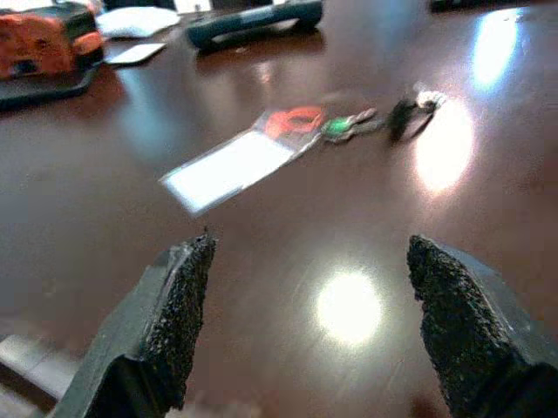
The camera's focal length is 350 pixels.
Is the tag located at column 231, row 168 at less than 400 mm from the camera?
yes
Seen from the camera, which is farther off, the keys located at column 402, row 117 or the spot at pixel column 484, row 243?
Looks like the keys located at column 402, row 117.
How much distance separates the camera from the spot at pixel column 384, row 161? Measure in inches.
Around 8.9 in.
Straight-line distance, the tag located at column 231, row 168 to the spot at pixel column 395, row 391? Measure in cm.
That's roughly 17.5 cm.
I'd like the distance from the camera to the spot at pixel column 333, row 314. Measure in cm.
Looks like 14.5 cm.
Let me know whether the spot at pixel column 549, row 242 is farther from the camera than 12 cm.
yes
